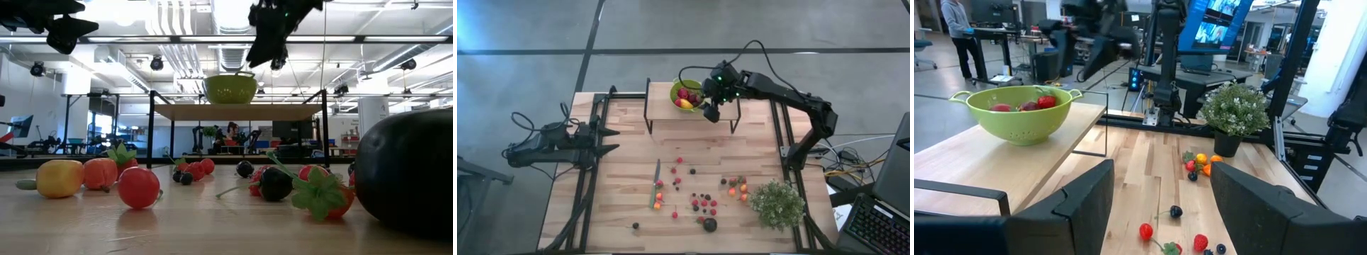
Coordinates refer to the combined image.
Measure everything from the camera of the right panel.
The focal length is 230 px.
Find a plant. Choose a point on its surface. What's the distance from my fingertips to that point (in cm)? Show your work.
Where the fingertips would meet: pixel (1163, 170), depth: about 11.0 cm
Plant: pixel (1234, 110), depth: about 62.8 cm
Ahead = object depth - fingertip depth = 62.8 - 11.0 = 51.8 cm
Right of the fingertips: about 24.2 cm
Down from the fingertips: about -7.4 cm
Distance = sqrt(ahead^2 + right^2 + down^2) = sqrt(51.8^2 + 24.2^2 + (-7.4)^2) = 57.7 cm
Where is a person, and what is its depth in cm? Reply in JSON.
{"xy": [957, 28], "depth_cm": 312.7}
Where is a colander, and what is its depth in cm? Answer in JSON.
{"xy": [1020, 112], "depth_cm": 30.6}
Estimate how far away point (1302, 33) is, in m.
0.618
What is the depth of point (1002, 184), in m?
0.265
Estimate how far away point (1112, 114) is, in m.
0.887
